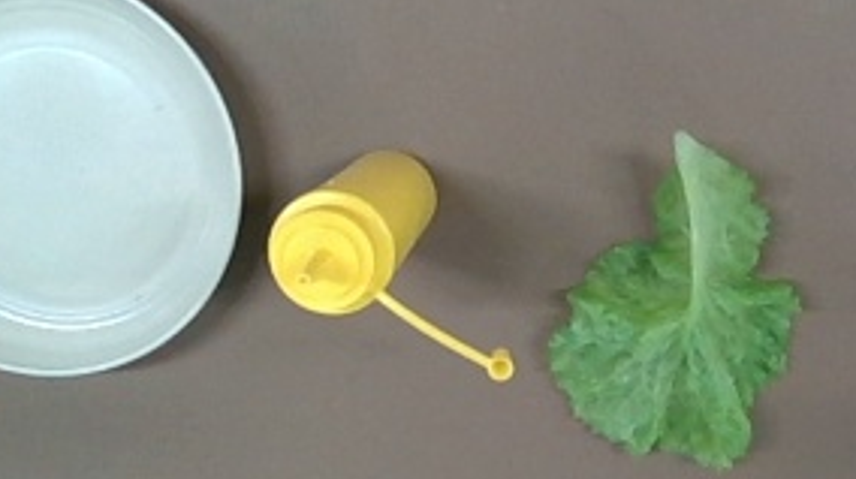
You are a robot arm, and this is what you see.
- Suppose the green lettuce leaf seen at column 679, row 320 slid a tiny bit left within the picture. Would its on-screen distance from the yellow squeeze bottle seen at column 351, row 239 grow?
1. no 2. yes
- 1.
- Which direction, right or left, would the green lettuce leaf seen at column 679, row 320 need to go to end up on the other side of the yellow squeeze bottle seen at column 351, row 239 as seen by the camera?
1. left 2. right
- 1.
- Suppose the photo is turned upside down. Does the yellow squeeze bottle seen at column 351, row 239 end up nearer the bottom than the green lettuce leaf seen at column 679, row 320?
1. yes 2. no
- 1.
- If this image were a map with north pointing up, which of the green lettuce leaf seen at column 679, row 320 or the yellow squeeze bottle seen at column 351, row 239 would lie further north?
1. the green lettuce leaf 2. the yellow squeeze bottle
- 2.
